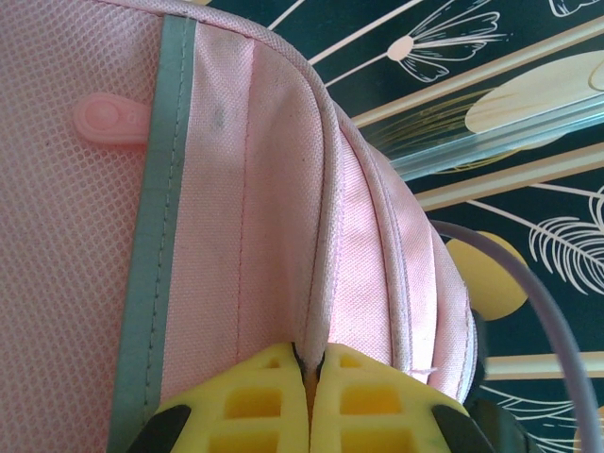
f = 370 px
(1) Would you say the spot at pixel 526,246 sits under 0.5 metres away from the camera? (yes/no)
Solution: no
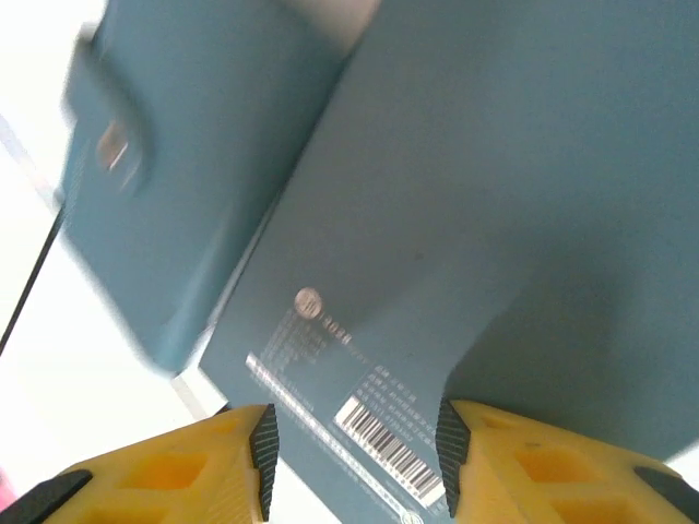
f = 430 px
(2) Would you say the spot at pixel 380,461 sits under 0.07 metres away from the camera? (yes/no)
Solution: no
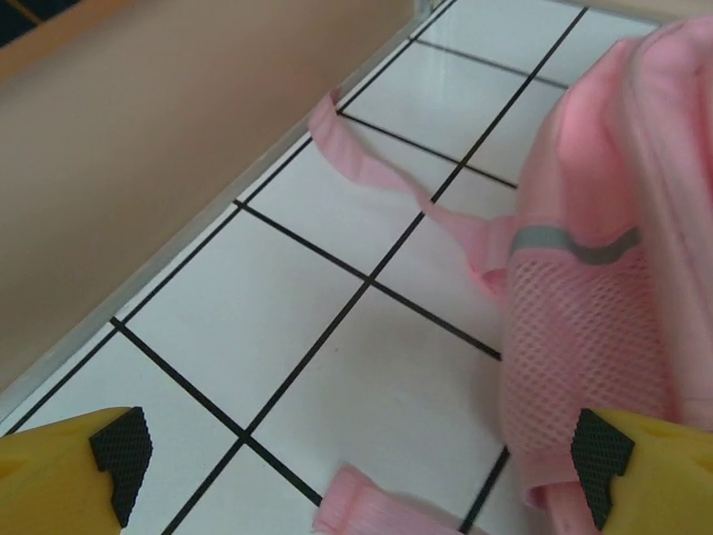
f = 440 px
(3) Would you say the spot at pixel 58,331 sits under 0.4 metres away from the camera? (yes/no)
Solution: yes
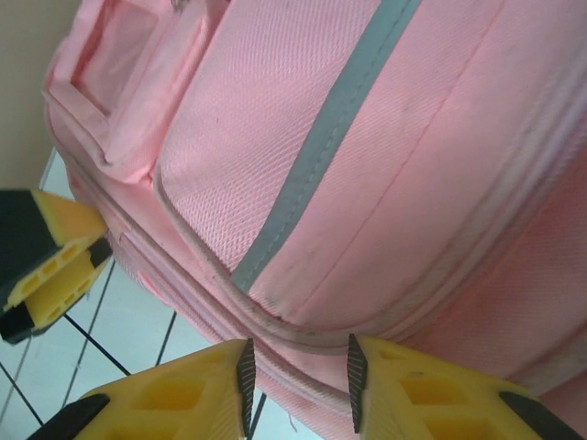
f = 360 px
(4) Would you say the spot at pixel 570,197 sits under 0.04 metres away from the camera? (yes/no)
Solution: no
